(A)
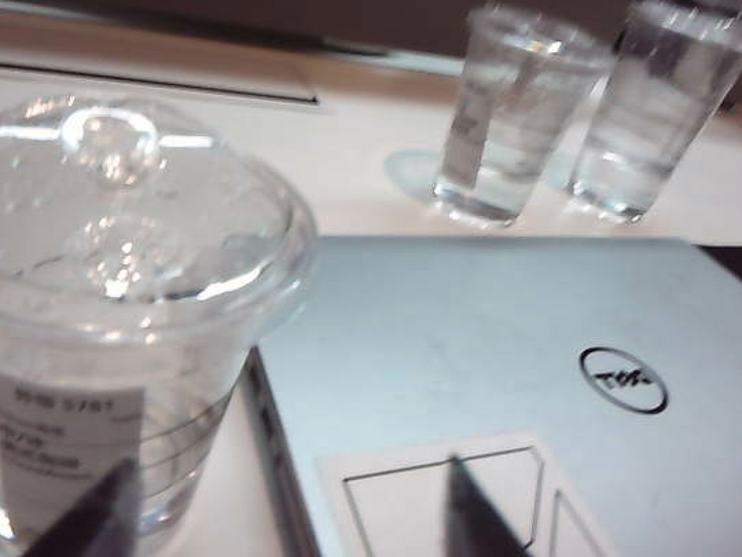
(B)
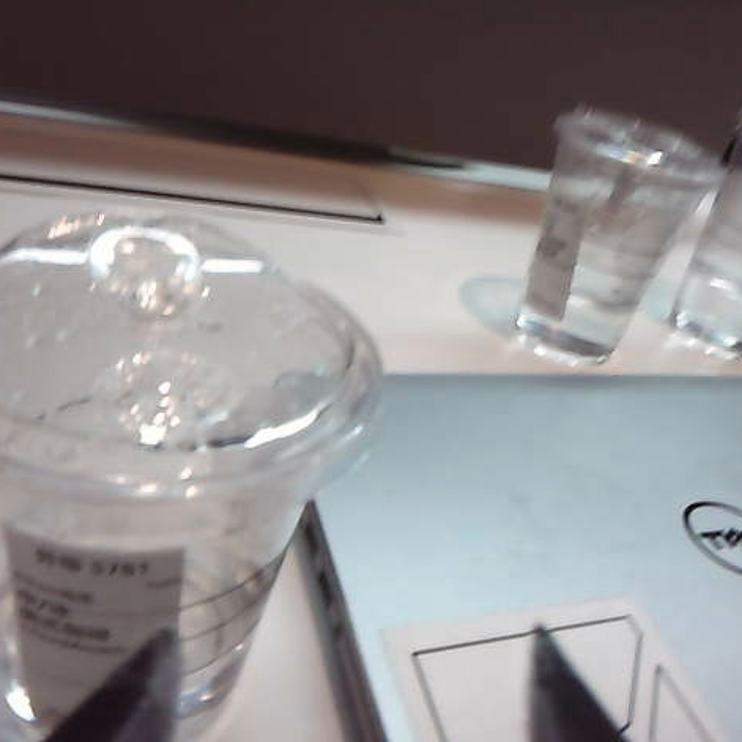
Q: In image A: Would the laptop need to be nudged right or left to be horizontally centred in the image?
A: Left.
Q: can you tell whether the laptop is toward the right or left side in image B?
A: Right.
